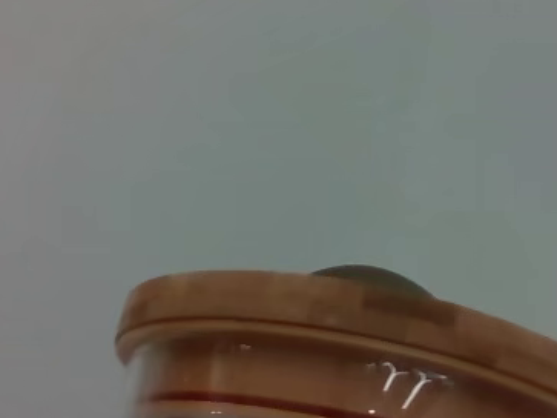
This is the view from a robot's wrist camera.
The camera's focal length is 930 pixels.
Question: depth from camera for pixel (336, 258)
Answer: 440 mm.

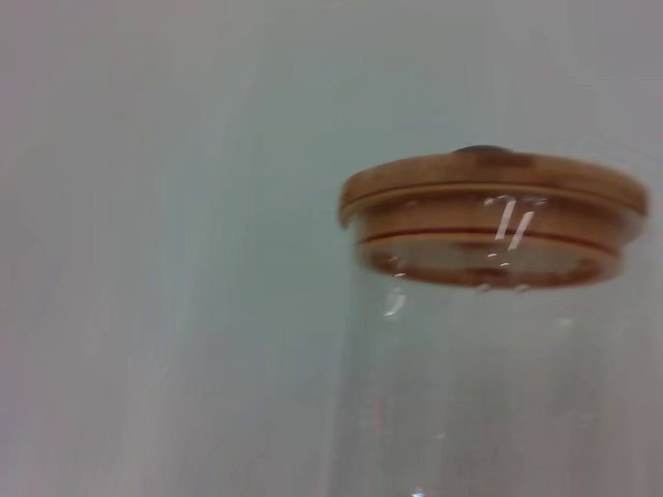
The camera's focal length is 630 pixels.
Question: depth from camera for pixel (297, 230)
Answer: 454 mm.

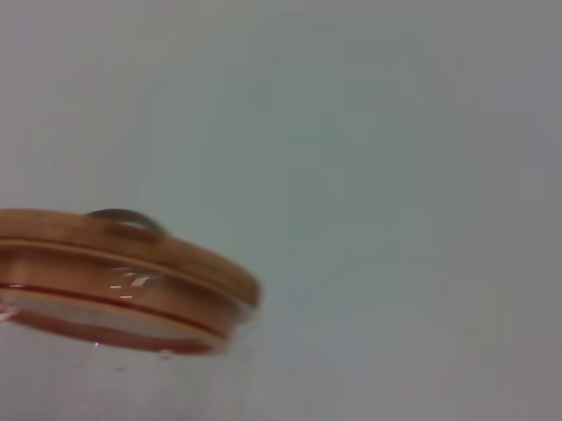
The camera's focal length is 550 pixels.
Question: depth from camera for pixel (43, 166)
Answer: 425 mm.

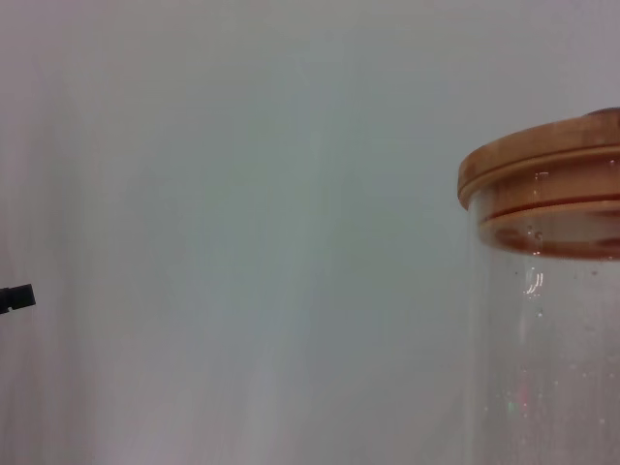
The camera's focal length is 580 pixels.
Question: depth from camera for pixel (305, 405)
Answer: 410 mm.

